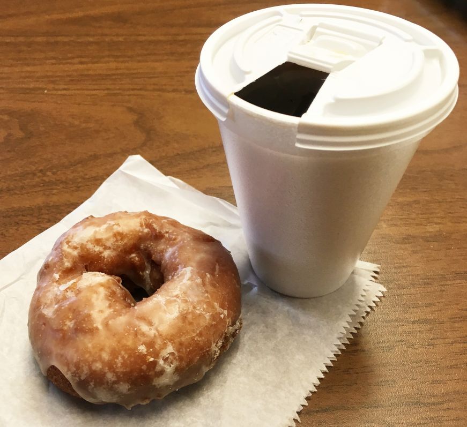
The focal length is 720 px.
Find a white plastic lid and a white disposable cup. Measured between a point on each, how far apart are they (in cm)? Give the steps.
White plastic lid: at (356, 64), depth ≈ 28.1 cm
White disposable cup: at (308, 195), depth ≈ 28.4 cm
Gap across the image ≈ 5.5 cm
Depth gap = 28.4 − 28.1 = 0.3 cm
Distance = √(gap across the image² + depth gap²) = √(5.5² + 0.3²) = 5.5 cm
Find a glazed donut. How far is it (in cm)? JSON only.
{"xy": [123, 326], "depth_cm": 28.2}
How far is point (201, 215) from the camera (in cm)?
38.1
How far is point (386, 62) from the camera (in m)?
0.283
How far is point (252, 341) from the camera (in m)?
0.322
